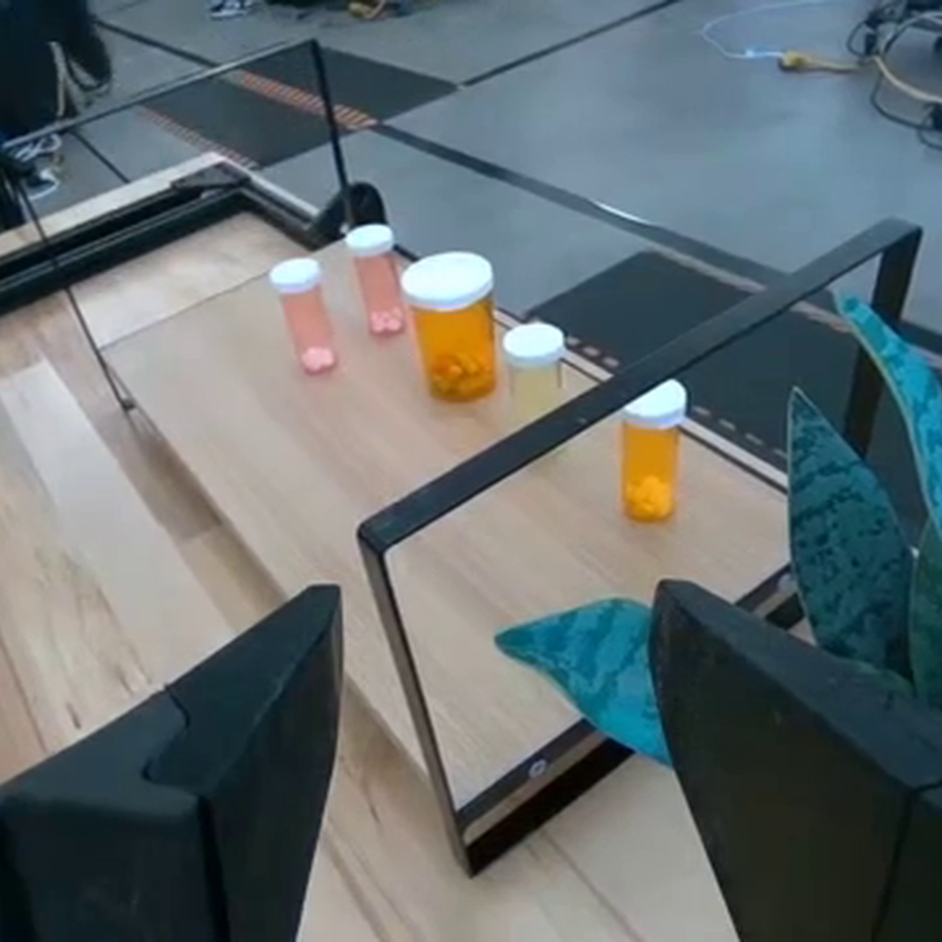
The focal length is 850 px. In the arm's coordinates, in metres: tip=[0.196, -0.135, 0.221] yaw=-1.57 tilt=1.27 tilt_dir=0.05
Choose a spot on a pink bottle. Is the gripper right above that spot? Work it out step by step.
Pink bottle: at (372, 236)
Where the gripper would land: below the image
Gap right in the image ≈ -0.056 m
Gap up in the image ≈ 0.386 m
Image right, in the arm's axes = (cos(yaw), sin(yaw)) = (cos(-1.57), sin(-1.57)) = (0.001, -1.000)
Image up, in the arm's axes = (-sin(yaw), cos(yaw)) = (1.000, 0.001)
Move = gap right × image right + gap up × image up = -0.056 × (0.001, -1.000) + 0.386 × (1.000, 0.001) = (0.386, 0.056) m
New position = tip + move = (0.196, -0.135) + (0.386, 0.056) = (0.582, -0.079) m
Distance to move = √(0.386² + 0.056²) = 0.390 m
Lined up (within 0.02 m)? 0.390 ≥ 0.02, so no
